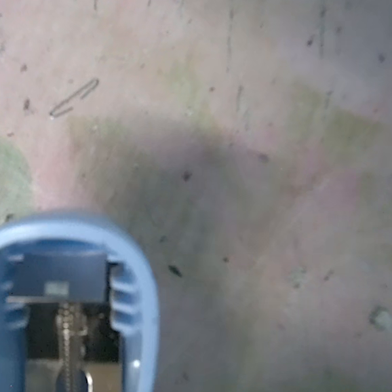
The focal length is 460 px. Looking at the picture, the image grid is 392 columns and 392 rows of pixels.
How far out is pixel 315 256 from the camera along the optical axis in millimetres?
103

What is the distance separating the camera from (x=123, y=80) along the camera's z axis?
0.102 m

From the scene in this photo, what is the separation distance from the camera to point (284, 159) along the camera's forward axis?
0.342 ft

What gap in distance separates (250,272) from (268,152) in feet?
0.078

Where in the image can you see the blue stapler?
(57, 348)

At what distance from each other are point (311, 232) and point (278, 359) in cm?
2.5

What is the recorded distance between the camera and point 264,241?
0.102 m

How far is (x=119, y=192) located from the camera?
3.90 inches

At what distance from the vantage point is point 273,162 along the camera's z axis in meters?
0.104

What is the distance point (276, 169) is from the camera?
0.104 metres

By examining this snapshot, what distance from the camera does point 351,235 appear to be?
10.4cm

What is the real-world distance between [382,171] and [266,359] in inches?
1.69

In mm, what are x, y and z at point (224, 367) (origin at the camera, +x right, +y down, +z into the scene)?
(5, 34, 98)

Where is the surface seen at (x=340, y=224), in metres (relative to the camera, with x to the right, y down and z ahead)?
(0.028, 0.006, 0.104)
